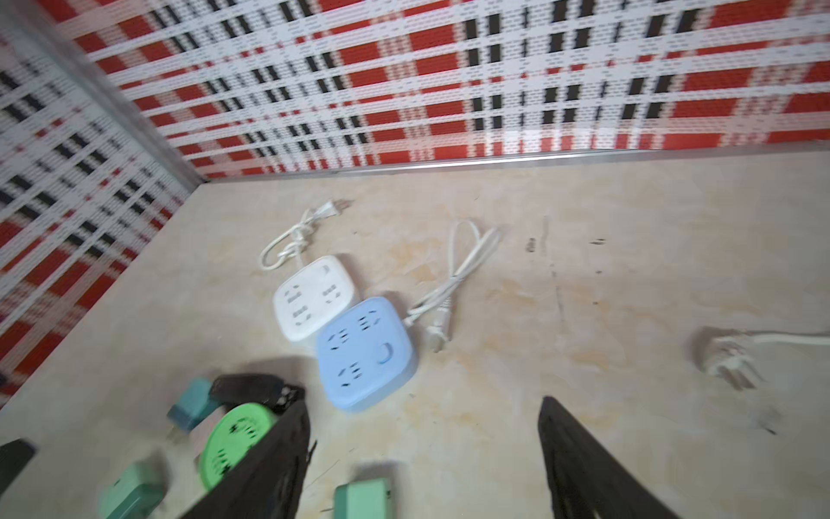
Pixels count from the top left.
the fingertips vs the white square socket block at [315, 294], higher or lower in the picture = lower
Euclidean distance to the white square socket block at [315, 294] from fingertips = 12 inches
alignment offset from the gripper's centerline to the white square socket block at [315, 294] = left by 5 inches, then down by 5 inches
